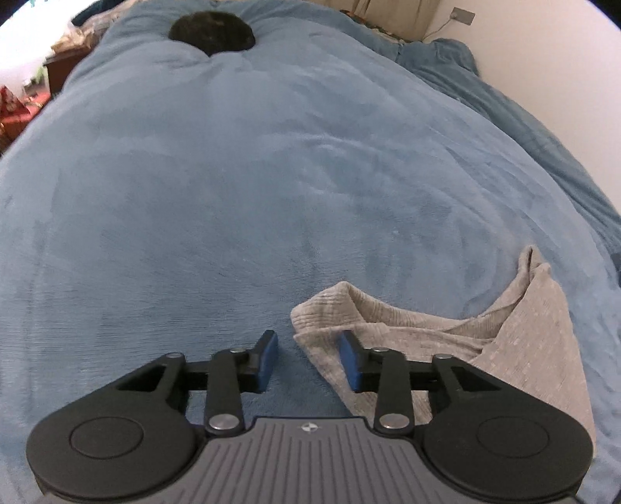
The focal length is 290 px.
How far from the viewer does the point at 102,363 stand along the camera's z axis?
4.83 inches

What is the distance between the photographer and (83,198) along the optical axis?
0.18 m

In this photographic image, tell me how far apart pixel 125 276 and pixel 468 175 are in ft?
1.24

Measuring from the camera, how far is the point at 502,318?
20.9cm

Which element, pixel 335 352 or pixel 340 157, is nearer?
pixel 335 352

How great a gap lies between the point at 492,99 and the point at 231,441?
3.889 ft

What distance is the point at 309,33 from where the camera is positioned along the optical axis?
2.127ft

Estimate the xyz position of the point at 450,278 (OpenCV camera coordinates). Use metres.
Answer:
(0.116, 0.011, 0.225)

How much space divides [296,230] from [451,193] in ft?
0.62

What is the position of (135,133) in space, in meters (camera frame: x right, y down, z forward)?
(-0.187, -0.140, 0.238)

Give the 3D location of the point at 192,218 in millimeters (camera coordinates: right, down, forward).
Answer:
(-90, -36, 200)

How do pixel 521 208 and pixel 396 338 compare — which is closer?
pixel 396 338

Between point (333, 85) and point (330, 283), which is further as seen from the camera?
point (333, 85)

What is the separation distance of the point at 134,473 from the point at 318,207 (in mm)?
225

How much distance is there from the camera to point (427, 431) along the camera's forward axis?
5.3cm

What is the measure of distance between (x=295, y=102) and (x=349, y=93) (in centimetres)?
10.2

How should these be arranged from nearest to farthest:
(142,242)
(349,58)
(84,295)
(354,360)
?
(354,360), (84,295), (142,242), (349,58)

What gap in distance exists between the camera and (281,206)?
0.23 meters

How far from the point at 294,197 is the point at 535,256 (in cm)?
27.6

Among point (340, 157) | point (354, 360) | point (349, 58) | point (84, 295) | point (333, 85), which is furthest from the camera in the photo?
point (349, 58)

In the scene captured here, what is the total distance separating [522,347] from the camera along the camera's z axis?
0.609ft

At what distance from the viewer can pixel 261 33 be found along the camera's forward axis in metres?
0.70

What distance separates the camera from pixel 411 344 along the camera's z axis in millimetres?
166
